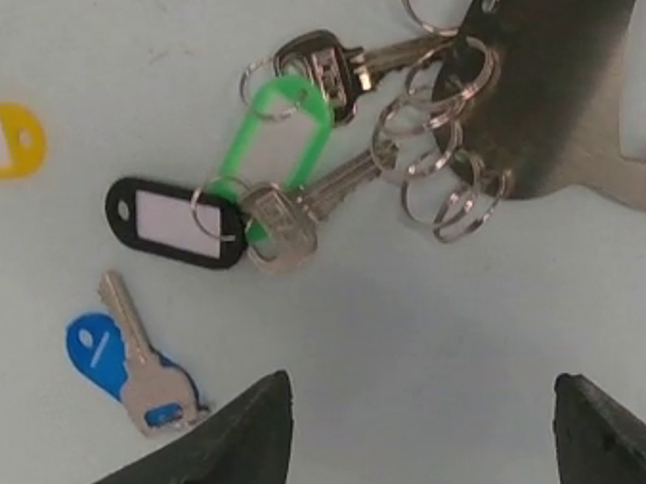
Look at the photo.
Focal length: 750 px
Query: If the photo were rotated 180 degrees, which side of the green tag at (279, 125) would the black tag at (176, 220) be on, right or left?
[A] left [B] right
Result: [B] right
Query: If you push the black tag at (176, 220) sideways from its right side, as seen from the camera, does it move toward the gripper or away from the gripper?
[A] away from the gripper [B] toward the gripper
Result: [A] away from the gripper
Query: To make more packing room between the gripper and the blue key at (119, 364), which direction should the blue key at (119, 364) be pushed, as seen from the camera, left or right?
[A] left [B] right
Result: [A] left
Query: If air were blown at the blue key at (119, 364) from the outside inward toward the photo's middle, which way would the blue key at (119, 364) be pushed, right or left?
[A] right [B] left
Result: [A] right
Query: Which has less clearance from the photo's bottom edge, the blue key at (119, 364) or the black tag at (176, 220)?
[A] the blue key [B] the black tag
Result: [A] the blue key
